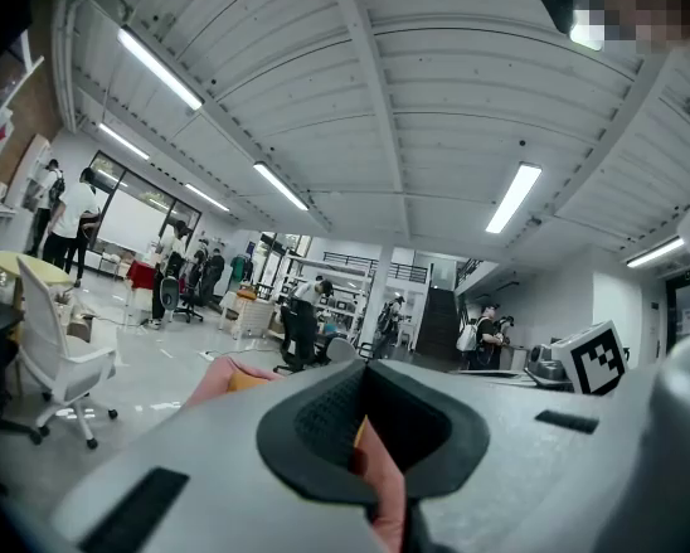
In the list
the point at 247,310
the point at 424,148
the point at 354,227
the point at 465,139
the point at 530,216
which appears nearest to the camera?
the point at 465,139

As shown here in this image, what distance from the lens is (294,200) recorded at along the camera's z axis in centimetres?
296.2

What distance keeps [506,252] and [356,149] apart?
131.52 inches

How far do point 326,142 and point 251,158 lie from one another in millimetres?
1122

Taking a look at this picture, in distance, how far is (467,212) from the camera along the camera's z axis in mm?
2463

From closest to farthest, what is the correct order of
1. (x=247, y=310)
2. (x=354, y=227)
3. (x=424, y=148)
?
1. (x=424, y=148)
2. (x=247, y=310)
3. (x=354, y=227)

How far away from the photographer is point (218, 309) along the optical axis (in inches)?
180.31

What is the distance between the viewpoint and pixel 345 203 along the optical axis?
11.057ft

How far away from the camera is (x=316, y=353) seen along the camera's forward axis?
2267 mm

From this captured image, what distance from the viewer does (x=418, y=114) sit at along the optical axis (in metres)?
1.32

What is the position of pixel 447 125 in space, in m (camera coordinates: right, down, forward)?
(0.918, -1.412, 1.315)

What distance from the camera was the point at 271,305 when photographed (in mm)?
3869

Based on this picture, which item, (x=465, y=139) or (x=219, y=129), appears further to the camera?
(x=219, y=129)

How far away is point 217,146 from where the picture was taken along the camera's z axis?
2.42 meters

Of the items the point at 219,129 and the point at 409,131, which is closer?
the point at 409,131

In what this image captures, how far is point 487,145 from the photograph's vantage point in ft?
4.32

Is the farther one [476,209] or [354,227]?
[354,227]

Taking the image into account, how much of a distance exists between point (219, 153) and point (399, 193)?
301.5cm

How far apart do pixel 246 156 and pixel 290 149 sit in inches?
25.37

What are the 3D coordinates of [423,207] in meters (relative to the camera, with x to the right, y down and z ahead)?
(1.240, -1.111, 2.754)

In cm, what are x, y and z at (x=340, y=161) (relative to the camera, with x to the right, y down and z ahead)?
(-8.5, -153.5, 231.8)

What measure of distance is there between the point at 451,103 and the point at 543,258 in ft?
11.79

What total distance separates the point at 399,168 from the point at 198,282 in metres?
4.34
